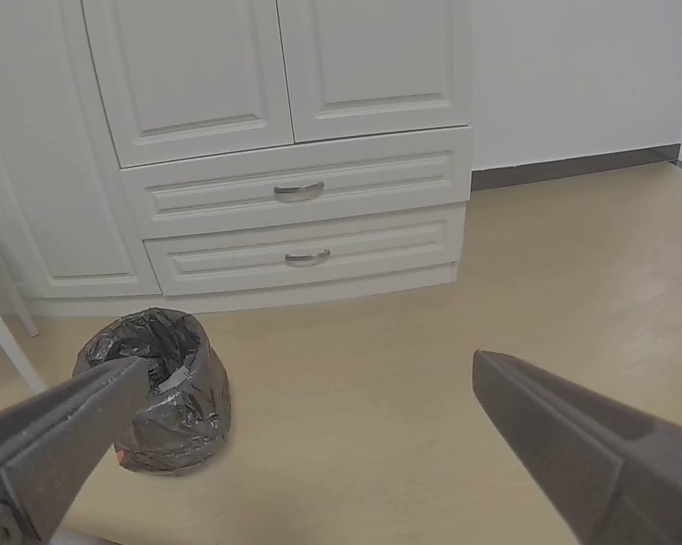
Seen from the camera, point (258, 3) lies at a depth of 21 in.
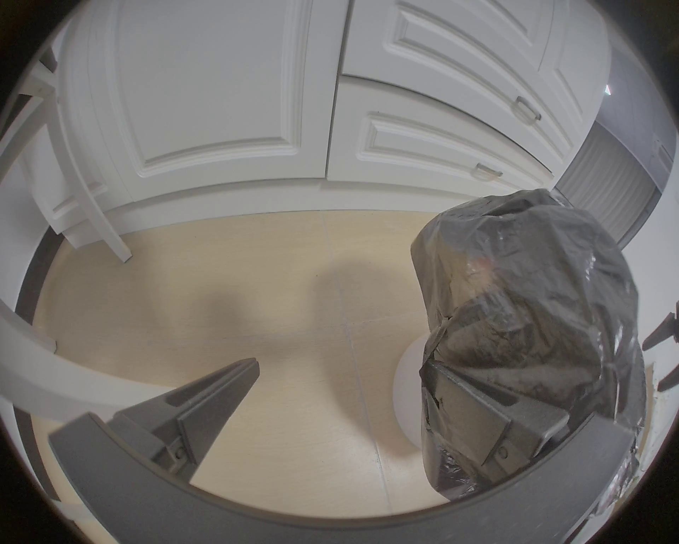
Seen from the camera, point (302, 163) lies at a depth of 11 in.
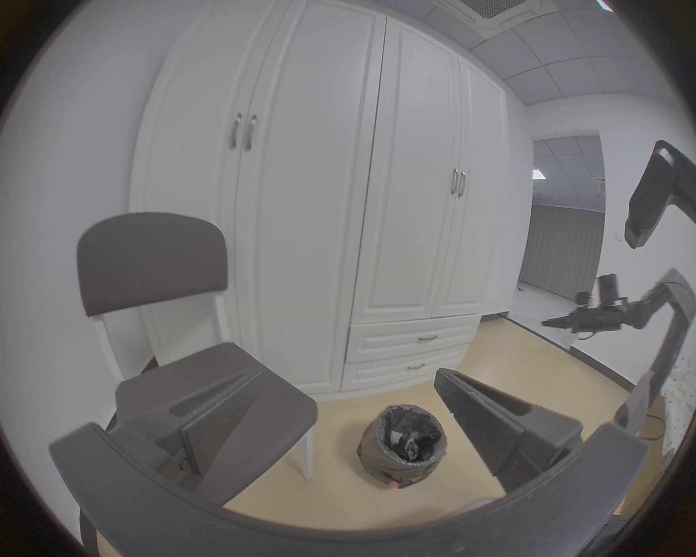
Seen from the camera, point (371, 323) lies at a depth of 29 in.
